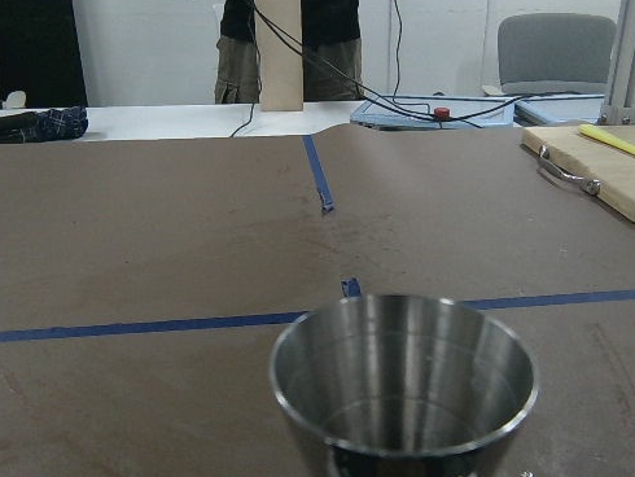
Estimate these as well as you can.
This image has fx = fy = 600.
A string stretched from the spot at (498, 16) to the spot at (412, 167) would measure 223.7 cm.
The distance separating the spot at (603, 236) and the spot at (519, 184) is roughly 11.9 cm.
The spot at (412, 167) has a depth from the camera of 59.1 cm.
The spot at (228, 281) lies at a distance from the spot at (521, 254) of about 20.0 cm.
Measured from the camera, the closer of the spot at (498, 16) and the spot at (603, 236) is the spot at (603, 236).
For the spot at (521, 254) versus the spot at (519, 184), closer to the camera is the spot at (521, 254).
